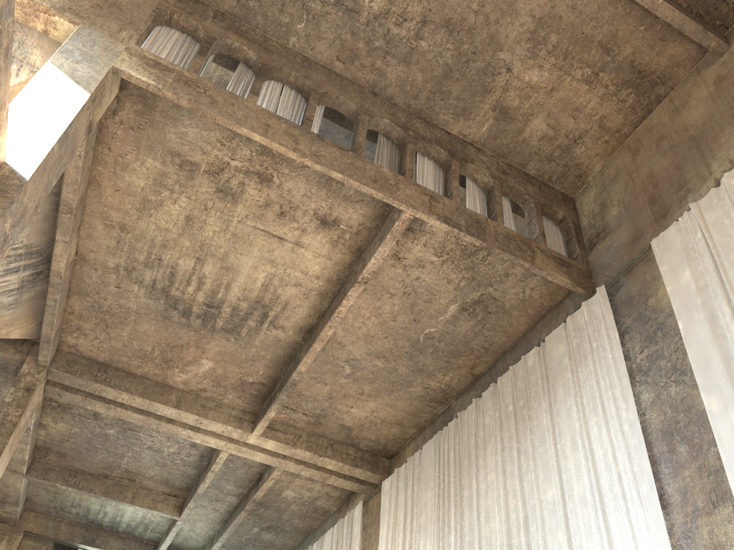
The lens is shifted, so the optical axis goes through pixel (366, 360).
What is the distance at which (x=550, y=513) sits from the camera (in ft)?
30.7

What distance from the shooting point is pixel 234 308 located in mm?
12202

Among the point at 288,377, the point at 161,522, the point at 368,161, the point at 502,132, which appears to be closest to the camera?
the point at 368,161

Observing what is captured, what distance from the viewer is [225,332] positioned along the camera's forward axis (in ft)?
41.9

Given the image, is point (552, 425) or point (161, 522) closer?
point (552, 425)

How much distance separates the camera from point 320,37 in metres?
10.3

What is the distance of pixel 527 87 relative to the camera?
10711 millimetres

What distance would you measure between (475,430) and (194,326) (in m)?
5.97

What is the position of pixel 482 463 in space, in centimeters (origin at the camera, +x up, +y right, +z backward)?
(-191, 212, -1159)

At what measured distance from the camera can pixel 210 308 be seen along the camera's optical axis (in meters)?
12.3

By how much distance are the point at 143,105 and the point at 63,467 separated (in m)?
12.0

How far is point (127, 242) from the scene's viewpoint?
1113 centimetres

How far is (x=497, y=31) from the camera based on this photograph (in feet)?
33.0

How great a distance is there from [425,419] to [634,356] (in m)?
6.09

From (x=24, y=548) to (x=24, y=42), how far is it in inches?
644

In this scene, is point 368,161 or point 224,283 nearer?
point 368,161

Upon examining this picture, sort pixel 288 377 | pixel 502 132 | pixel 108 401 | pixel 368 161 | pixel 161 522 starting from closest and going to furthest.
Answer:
pixel 368 161, pixel 502 132, pixel 288 377, pixel 108 401, pixel 161 522

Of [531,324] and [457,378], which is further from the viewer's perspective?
[457,378]

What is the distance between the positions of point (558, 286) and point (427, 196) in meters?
3.05

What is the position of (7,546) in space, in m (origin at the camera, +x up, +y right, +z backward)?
(-5.69, -10.94, -19.17)

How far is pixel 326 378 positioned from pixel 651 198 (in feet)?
23.5

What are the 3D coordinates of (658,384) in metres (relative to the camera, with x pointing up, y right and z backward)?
(-0.33, 3.95, -8.55)

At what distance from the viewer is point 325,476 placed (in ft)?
51.8
